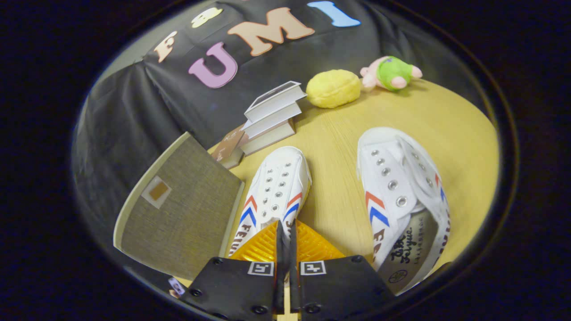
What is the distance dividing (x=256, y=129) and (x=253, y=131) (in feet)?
0.037

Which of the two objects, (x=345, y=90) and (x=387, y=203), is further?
(x=345, y=90)

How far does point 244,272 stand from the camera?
54 millimetres

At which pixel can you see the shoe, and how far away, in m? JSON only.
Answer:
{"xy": [276, 187], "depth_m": 0.179}

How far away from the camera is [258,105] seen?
13.93 inches

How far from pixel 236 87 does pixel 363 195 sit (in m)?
0.901

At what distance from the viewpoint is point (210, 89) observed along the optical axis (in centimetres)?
70.5

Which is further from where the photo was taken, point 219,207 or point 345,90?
point 345,90

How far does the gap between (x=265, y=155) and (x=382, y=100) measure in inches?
14.26

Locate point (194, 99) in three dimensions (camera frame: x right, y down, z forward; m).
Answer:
(-0.641, -0.517, 0.729)

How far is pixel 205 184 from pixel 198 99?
0.876 m

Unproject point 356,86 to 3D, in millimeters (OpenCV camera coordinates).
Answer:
(182, -247, 310)

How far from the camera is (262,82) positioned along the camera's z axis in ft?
2.287

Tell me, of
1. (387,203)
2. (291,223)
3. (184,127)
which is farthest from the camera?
(184,127)

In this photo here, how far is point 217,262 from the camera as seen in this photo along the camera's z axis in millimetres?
60

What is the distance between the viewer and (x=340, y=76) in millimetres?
304

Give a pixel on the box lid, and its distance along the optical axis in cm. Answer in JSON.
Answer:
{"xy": [178, 209], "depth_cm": 16.1}

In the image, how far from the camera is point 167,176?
0.531 feet

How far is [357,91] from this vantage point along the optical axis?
319 mm
